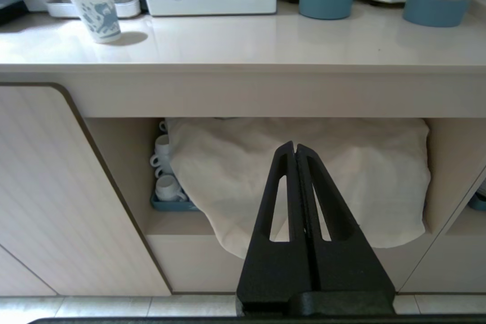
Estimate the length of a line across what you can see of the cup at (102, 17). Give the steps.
Actual size ≈ 5.5 cm
Opposite edges: (83, 22), (116, 15)
Size in pixels = sqrt((116 - 83)^2 + (22 - 15)^2) = 34 px
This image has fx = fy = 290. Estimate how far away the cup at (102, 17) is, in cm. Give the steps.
Depth = focal length * actual size / size in pixels = 290 * 5.5 / 34 = 46.9 cm
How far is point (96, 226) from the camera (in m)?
0.740
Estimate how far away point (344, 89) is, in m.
0.497
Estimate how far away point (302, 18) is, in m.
0.632
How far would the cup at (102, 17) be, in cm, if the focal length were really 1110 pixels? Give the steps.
Depth = focal length * actual size / size in pixels = 1110 * 5.5 / 34 = 179.6 cm
